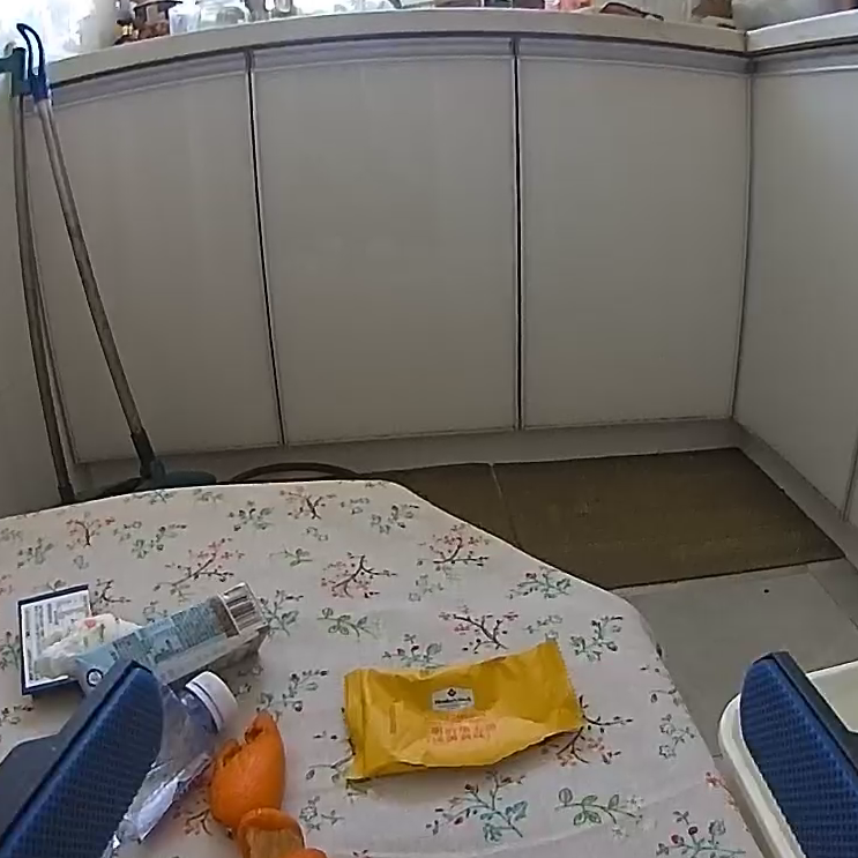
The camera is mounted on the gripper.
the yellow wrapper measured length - 13.0 centimeters
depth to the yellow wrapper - 39.1 centimeters
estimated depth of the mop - 72.2 centimeters
